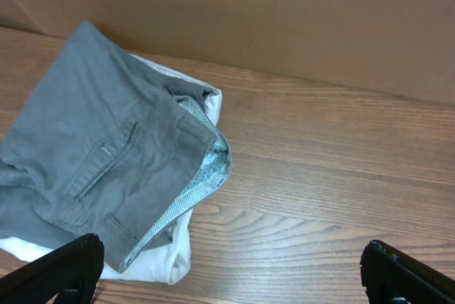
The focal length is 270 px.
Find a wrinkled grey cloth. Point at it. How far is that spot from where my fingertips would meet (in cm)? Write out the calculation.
Where the fingertips would meet: pixel (231, 249), depth ~ 9.5 cm
Wrinkled grey cloth: pixel (109, 159), depth ~ 33.1 cm
Ahead = object depth - fingertip depth = 33.1 - 9.5 = 23.6 cm
Right of the fingertips ~ -15.1 cm
Down from the fingertips ~ -2.6 cm
Total distance = sqrt(ahead**2 + right**2 + down**2) = sqrt(23.6**2 + (-15.1)**2 + (-2.6)**2) = 28.1 cm
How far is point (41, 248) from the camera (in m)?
0.331
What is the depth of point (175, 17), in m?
0.400
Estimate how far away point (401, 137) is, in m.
0.480
